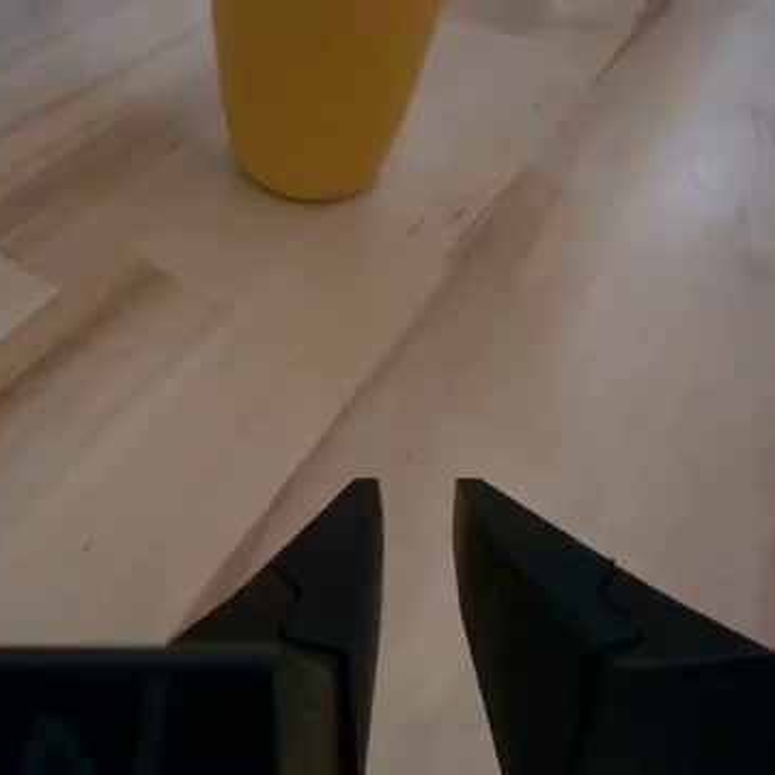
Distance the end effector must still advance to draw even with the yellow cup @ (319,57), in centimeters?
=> 13.1 cm
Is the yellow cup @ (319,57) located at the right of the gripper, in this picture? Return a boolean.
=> false
